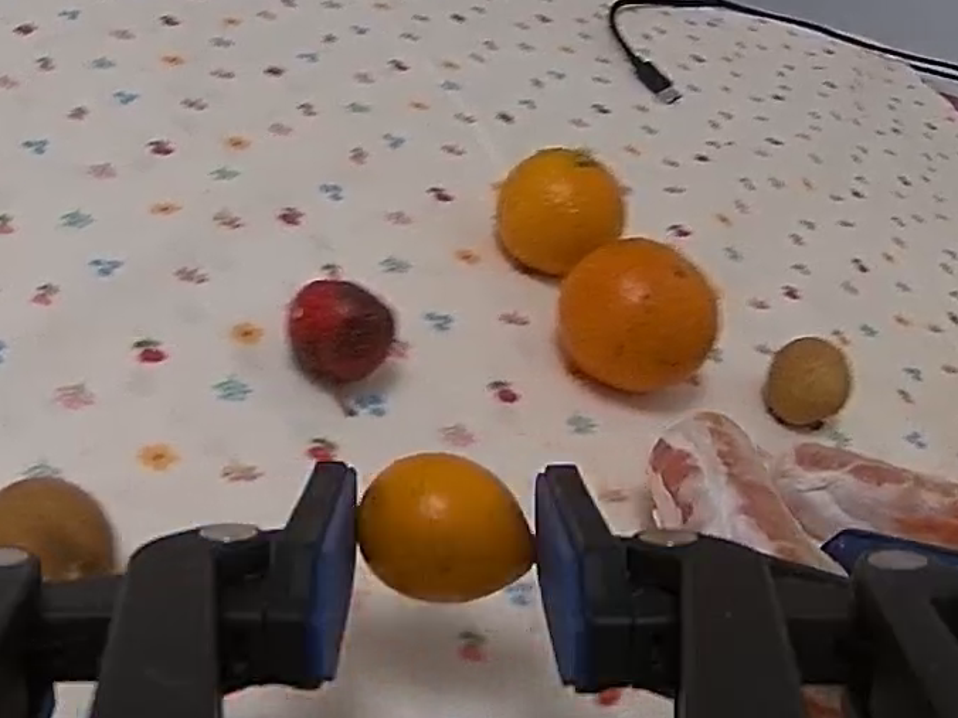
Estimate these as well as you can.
Which vertical edge of the picture, right or left, is furthest from the small orange fruit located at (639, 313)?
[A] left
[B] right
Answer: A
From the camera's view, to catch the brown round fruit located at (812, 384) before it topples sideways into the small orange fruit located at (639, 313), put the support on its left or right side?
[A] right
[B] left
Answer: B
